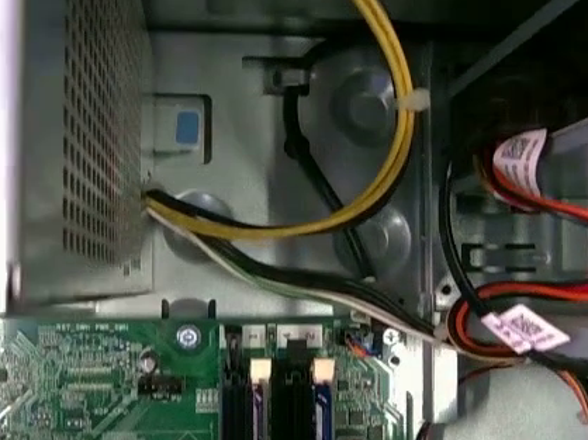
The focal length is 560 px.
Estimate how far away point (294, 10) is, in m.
0.196
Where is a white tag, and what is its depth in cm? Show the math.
Location: (521, 319)
Edges: (507, 310), (556, 345)
Span in the image = √((556 − 507)² + (345 − 310)²) = 60 px
Actual span ≈ 1.3 cm
Depth = focal length × actual span / span in the image = 560 × 1.3 / 60 = 12.1 cm
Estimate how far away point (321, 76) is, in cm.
21.6
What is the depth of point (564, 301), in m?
0.148
